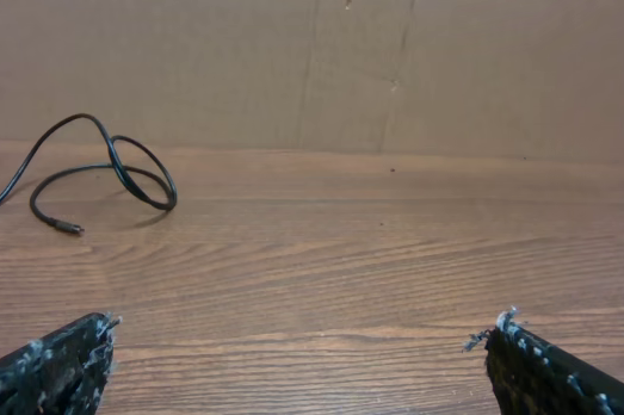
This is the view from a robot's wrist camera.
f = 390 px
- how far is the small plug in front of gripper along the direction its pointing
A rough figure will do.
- 27 centimeters
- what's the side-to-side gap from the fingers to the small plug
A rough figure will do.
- left: 24 centimeters
